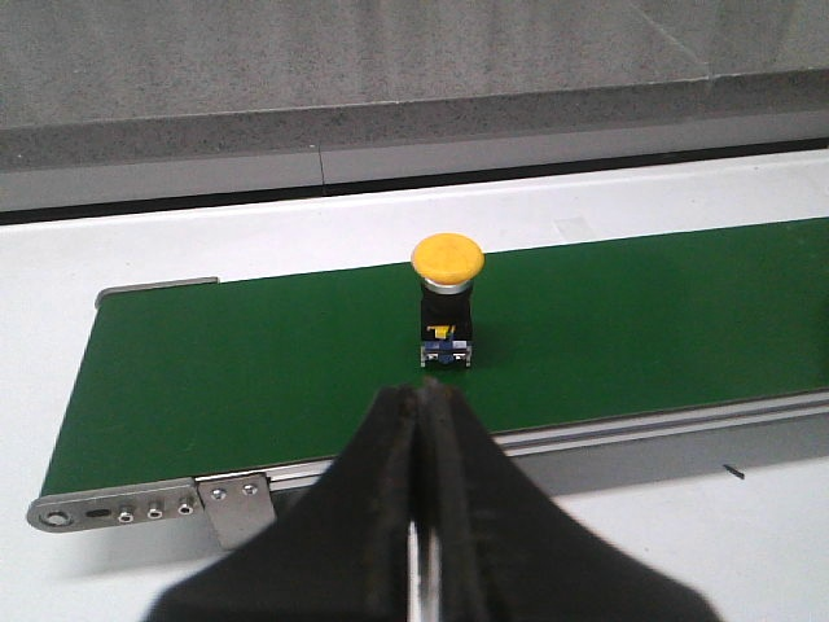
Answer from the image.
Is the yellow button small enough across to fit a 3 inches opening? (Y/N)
Y
